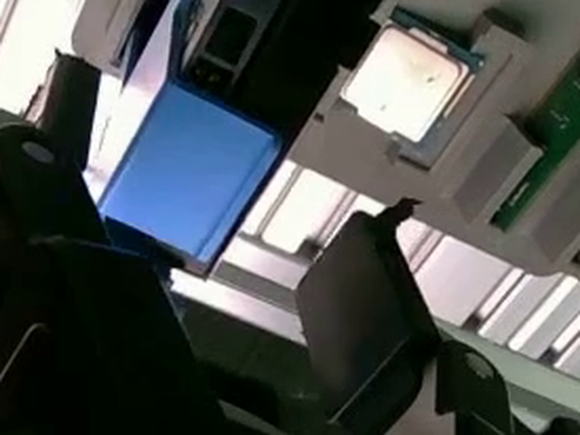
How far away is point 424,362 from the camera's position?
12.5cm

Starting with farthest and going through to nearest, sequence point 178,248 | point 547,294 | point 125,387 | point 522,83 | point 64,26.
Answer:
point 547,294 → point 522,83 → point 64,26 → point 178,248 → point 125,387

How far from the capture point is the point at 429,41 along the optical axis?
28.0 centimetres

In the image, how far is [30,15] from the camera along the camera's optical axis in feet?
0.899

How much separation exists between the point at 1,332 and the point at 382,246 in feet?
0.237

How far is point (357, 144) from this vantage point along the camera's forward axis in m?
0.302

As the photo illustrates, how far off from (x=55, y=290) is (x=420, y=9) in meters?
0.222

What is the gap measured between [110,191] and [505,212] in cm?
19.0

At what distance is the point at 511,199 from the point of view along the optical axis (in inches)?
11.70

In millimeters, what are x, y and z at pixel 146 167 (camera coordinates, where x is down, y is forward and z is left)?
(-8, 135, 23)

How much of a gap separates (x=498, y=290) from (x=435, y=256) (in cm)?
3.3

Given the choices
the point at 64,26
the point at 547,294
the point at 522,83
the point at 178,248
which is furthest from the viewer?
the point at 547,294

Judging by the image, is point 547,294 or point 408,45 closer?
point 408,45

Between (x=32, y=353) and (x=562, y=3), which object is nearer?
(x=32, y=353)

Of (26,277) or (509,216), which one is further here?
(509,216)

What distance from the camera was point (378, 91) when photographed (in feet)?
0.937

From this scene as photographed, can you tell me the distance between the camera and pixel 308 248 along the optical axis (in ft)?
1.095

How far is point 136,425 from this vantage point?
0.230 ft

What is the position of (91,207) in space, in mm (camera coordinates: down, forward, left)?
(-1, 104, 25)

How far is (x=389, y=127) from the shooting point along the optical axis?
291 millimetres

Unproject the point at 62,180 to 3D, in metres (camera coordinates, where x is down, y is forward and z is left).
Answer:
(-0.005, 0.105, 0.029)

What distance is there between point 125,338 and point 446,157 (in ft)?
0.767

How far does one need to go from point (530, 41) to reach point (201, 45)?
0.625ft
